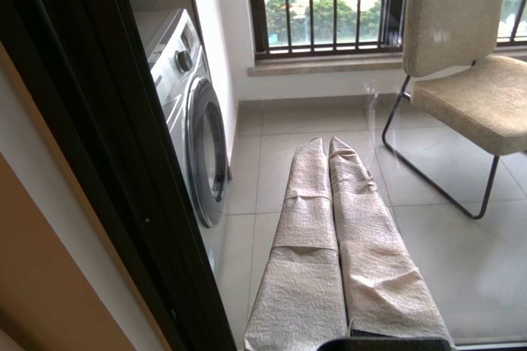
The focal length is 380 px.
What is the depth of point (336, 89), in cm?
218.1
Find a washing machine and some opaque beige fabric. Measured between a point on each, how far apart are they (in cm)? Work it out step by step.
Washing machine: pixel (172, 45), depth ~ 102.3 cm
Opaque beige fabric: pixel (453, 9), depth ~ 158.1 cm
Difference across the image ~ 105.3 cm
Depth difference = 158.1 - 102.3 = 55.8 cm
Total distance = sqrt(difference across the image**2 + depth difference**2) = sqrt(105.3**2 + 55.8**2) = 119.2 cm
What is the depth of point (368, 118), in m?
2.10
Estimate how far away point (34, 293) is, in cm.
60.0
